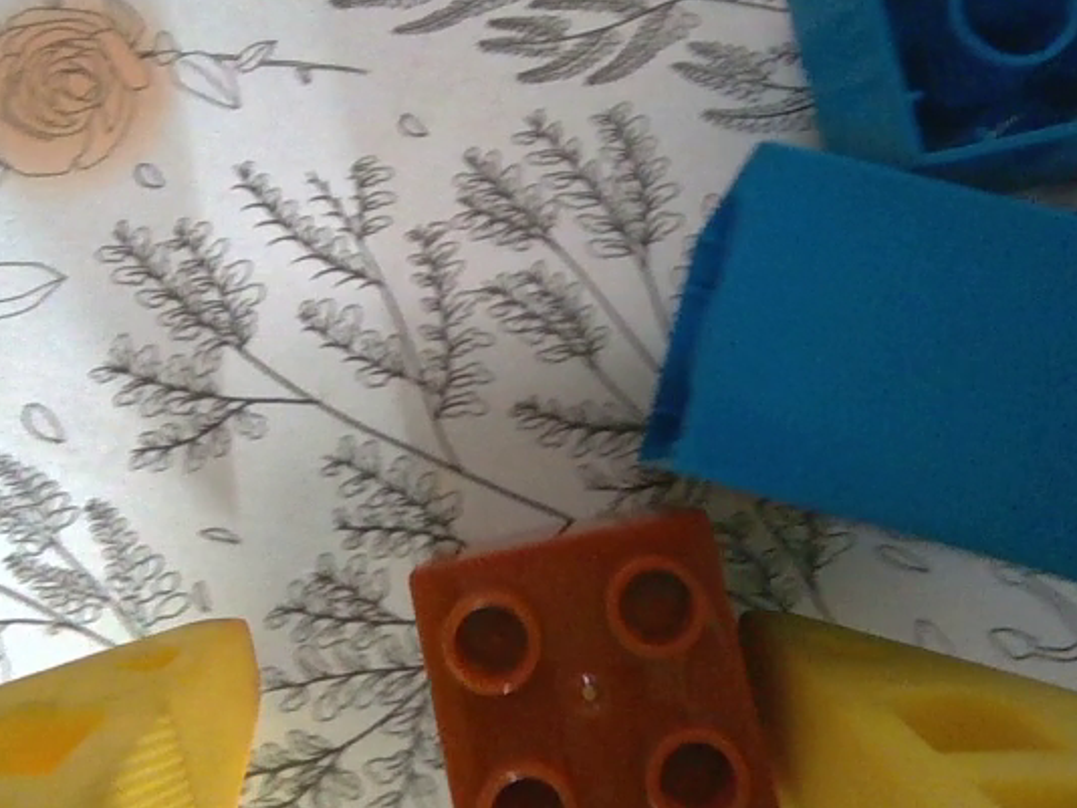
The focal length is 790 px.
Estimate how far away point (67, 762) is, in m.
0.061
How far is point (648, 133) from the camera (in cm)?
10.5
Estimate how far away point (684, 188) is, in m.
0.104
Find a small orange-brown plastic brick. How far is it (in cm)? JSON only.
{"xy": [597, 720], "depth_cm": 7.7}
